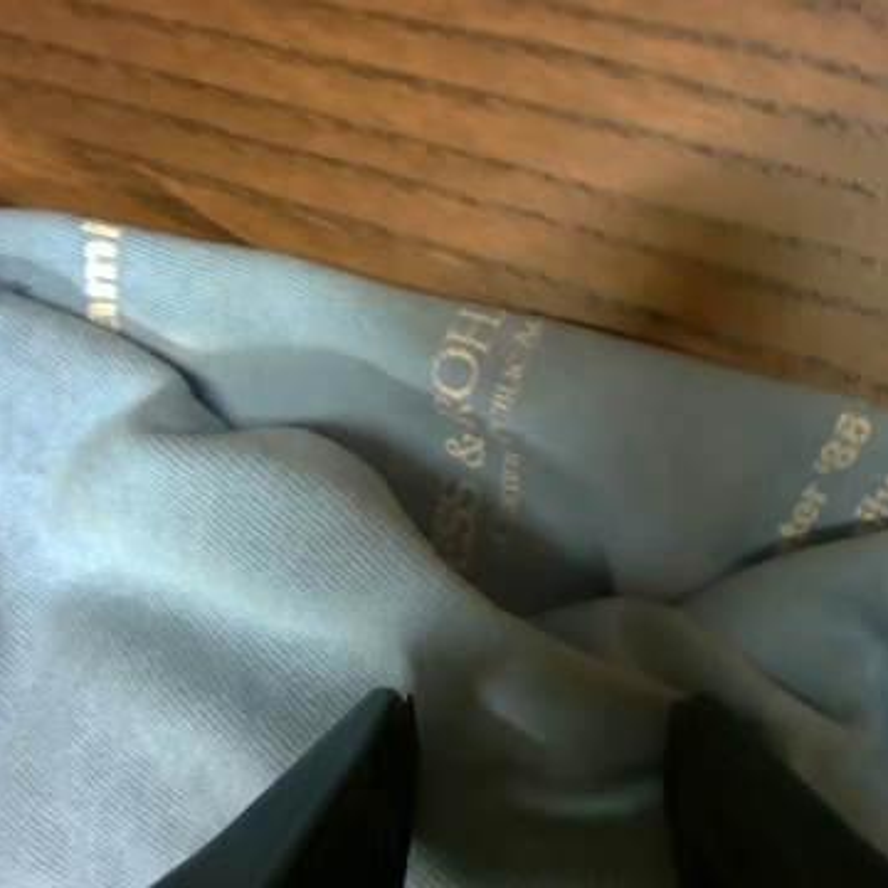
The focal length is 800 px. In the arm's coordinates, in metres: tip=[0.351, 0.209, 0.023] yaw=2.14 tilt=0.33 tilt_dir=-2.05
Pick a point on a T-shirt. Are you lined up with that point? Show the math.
T-shirt: at (191, 484)
Where the gripper would land: (538, 726)
Gap right in the image ≈ -0.048 m
Gap up in the image ≈ 0.026 m
Image right, in the arm's axes = (cos(yaw), sin(yaw)) = (cos(2.14), sin(2.14)) = (-0.539, 0.842)
Image up, in the arm's axes = (-sin(yaw), cos(yaw)) = (-0.842, -0.539)
Move = gap right × image right + gap up × image up = -0.048 × (-0.539, 0.842) + 0.026 × (-0.842, -0.539) = (0.004, -0.054) m
New position = tip + move = (0.351, 0.209) + (0.004, -0.054) = (0.355, 0.155) m
Length of the move = √(0.004² + (-0.054)²) = 0.054 m
Lined up (within 0.02 m)? 0.054 ≥ 0.02, so no
